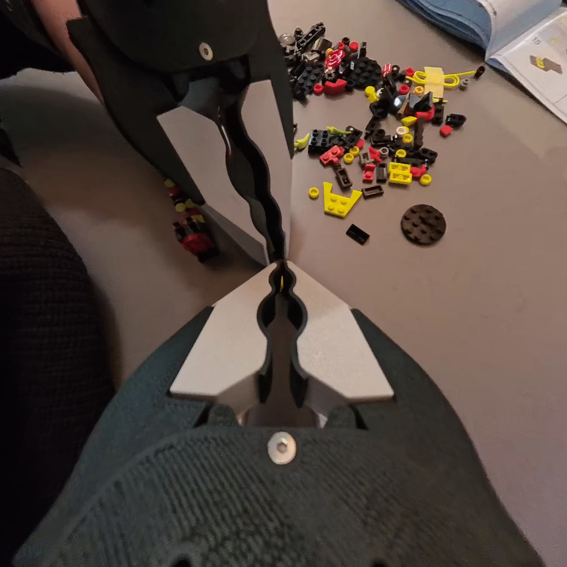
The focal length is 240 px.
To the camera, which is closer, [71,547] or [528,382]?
[71,547]

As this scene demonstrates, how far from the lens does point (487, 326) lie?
0.539 ft

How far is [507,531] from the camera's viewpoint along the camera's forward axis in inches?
1.67

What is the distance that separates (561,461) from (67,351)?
30.0 cm

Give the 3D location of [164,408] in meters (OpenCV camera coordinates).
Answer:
(-0.030, 0.032, 0.061)

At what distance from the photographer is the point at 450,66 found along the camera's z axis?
0.218 metres

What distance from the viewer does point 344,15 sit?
0.776ft

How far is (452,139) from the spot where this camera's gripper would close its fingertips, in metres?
0.184

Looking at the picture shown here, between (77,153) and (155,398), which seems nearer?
(155,398)

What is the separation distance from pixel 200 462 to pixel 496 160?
0.276 metres

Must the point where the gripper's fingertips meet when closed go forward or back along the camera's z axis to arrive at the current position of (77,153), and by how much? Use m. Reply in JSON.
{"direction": "forward", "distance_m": 0.054}

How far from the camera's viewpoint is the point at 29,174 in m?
0.201

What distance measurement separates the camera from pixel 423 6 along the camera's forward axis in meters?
0.227

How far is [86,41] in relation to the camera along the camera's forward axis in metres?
0.086

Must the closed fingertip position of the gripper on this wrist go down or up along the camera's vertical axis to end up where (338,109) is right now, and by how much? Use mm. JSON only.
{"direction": "up", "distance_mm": 139}

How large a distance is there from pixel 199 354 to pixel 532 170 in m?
0.279

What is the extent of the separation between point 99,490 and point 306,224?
17.3cm

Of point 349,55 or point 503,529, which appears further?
point 349,55

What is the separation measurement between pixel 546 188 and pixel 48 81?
17.62 inches

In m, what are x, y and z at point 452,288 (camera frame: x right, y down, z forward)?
(0.122, 0.003, 0.171)

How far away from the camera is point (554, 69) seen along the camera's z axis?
8.30 inches

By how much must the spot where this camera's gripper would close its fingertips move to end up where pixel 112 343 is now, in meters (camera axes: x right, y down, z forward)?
(-0.121, 0.057, 0.016)

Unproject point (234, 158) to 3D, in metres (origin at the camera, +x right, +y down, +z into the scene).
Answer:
(-0.034, -0.087, 0.165)

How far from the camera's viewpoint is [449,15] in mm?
218

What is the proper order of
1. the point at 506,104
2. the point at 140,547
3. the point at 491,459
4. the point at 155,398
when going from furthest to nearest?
1. the point at 506,104
2. the point at 491,459
3. the point at 155,398
4. the point at 140,547

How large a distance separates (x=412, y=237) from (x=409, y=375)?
0.138 meters

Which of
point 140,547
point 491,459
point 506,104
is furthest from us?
point 506,104
